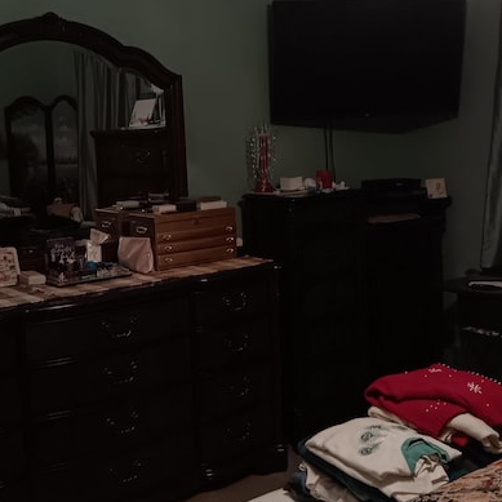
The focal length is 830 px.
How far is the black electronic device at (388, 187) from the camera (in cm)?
432.4
